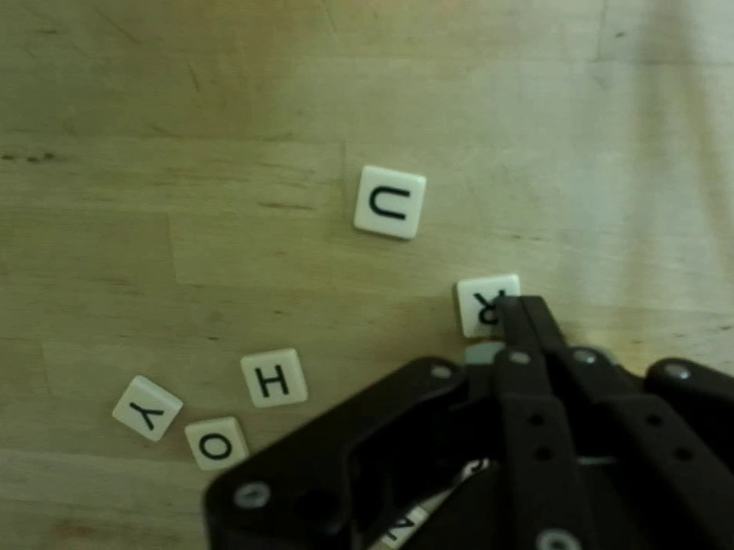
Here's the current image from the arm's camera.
Let me know the depth of point (342,351). [centimetres]
Roughly 18.6 cm.
Relative to the camera, is point (130,412) nearer than point (225,194)? (Y/N)
N.
Distance of point (225,194) relative to point (122,296)? [centimetres]
Roughly 5.2 cm.
How far does the camera sit from point (599,496)? [centimetres]
Roughly 8.5 cm.
Checking: how far is point (323,399) from my camera right now? [centimetres]
Roughly 19.3 cm.
depth from camera for point (199,442)
[centimetres]
Roughly 20.2 cm.
Tell me how far it is between point (323,399) and point (599,496). [centimetres]
Roughly 12.0 cm.
Depth estimate for point (122,296), please. [centimetres]
Roughly 19.2 cm.
